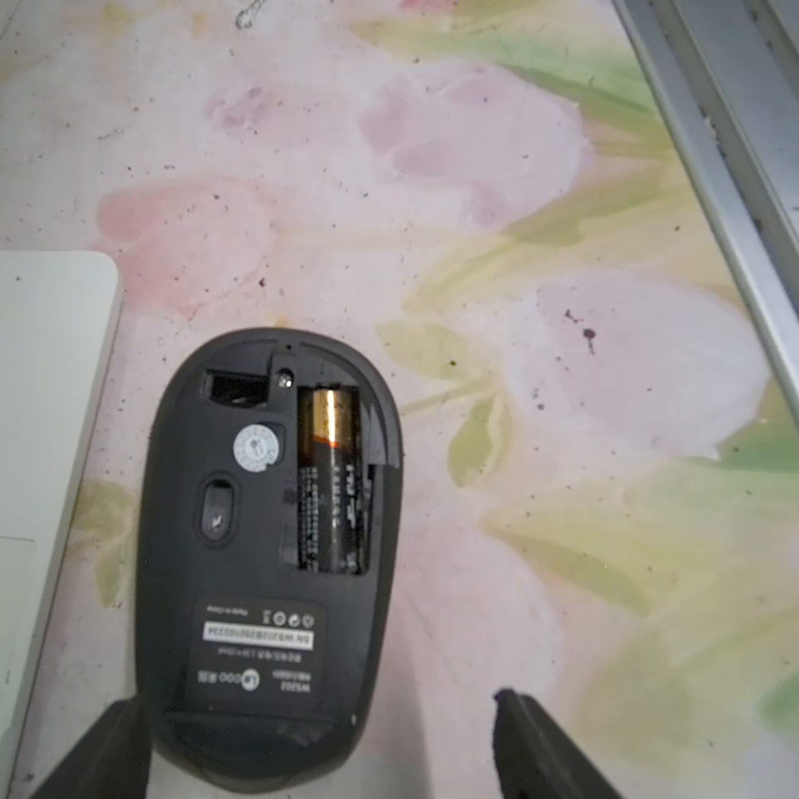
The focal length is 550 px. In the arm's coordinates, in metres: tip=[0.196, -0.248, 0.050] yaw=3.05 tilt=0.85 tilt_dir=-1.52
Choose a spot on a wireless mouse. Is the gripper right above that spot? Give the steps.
Wireless mouse: pixel (275, 448)
Spot straight below the gripper: (336, 717)
Error right in the image ≈ -0.012 m
Error up in the image ≈ 0.051 m
Image right, in the arm's axes = (cos(yaw), sin(yaw)) = (cos(3.05), sin(3.05)) = (-0.996, 0.091)
Image up, in the arm's axes = (-sin(yaw), cos(yaw)) = (-0.091, -0.996)
Move = error right × image right + error up × image up = -0.012 × (-0.996, 0.091) + 0.051 × (-0.091, -0.996) = (0.007, -0.052) m
New position = tip + move = (0.196, -0.248) + (0.007, -0.052) = (0.203, -0.300) m
Length of the move = √(0.007² + (-0.052)²) = 0.052 m
Lined up (within 0.02 m)? 0.052 ≥ 0.02, so no
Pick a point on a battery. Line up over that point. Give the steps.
Battery: pixel (328, 407)
Spot straight below the gripper: (336, 717)
Error right in the image ≈ -0.001 m
Error up in the image ≈ 0.061 m
Image right, in the arm's axes = (cos(yaw), sin(yaw)) = (cos(3.05), sin(3.05)) = (-0.996, 0.091)
Image up, in the arm's axes = (-sin(yaw), cos(yaw)) = (-0.091, -0.996)
Move = error right × image right + error up × image up = -0.001 × (-0.996, 0.091) + 0.061 × (-0.091, -0.996) = (-0.005, -0.061) m
New position = tip + move = (0.196, -0.248) + (-0.005, -0.061) = (0.191, -0.309) m
Length of the move = √((-0.005)² + (-0.061)²) = 0.061 m
Lined up already (within 0.02 m)? 0.061 ≥ 0.02, so no
